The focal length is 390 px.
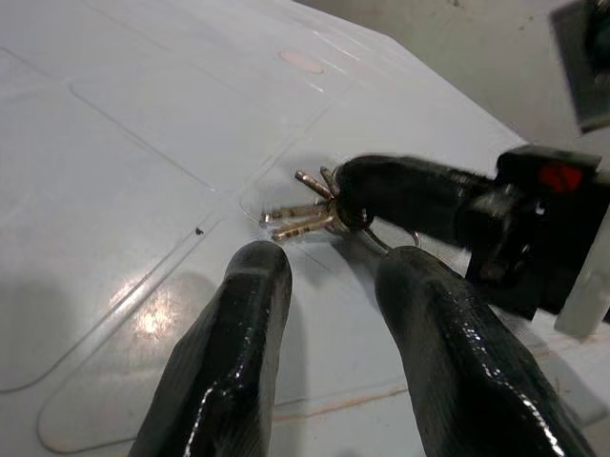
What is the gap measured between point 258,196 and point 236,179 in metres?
0.015

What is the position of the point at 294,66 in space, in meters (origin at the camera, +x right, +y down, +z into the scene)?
(-0.015, -0.166, 0.394)

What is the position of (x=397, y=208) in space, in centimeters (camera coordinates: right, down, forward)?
(3.8, -0.9, 16.6)

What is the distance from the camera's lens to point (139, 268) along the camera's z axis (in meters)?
0.129

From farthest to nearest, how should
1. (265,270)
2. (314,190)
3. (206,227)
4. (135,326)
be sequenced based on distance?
(314,190) > (206,227) > (135,326) > (265,270)

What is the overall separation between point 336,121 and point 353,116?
0.032 meters

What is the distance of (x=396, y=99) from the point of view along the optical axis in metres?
0.448

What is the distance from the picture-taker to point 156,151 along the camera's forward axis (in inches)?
7.26

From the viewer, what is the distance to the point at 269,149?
0.756 feet

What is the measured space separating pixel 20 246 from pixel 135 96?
130 millimetres

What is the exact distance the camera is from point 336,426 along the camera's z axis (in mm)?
113

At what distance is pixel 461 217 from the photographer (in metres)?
0.145

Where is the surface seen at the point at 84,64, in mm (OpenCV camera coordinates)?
(-133, -97, 227)

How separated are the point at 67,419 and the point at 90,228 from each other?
0.066 m

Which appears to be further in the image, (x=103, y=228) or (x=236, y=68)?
(x=236, y=68)

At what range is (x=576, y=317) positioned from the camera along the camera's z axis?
0.131 metres

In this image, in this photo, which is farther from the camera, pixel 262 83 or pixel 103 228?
pixel 262 83

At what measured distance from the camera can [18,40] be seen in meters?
0.220

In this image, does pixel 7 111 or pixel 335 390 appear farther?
pixel 7 111

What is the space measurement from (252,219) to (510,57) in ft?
3.022

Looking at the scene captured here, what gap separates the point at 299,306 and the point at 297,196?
73 mm

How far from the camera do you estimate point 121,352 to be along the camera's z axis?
105mm

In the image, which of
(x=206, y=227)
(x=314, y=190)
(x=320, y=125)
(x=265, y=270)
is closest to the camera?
(x=265, y=270)
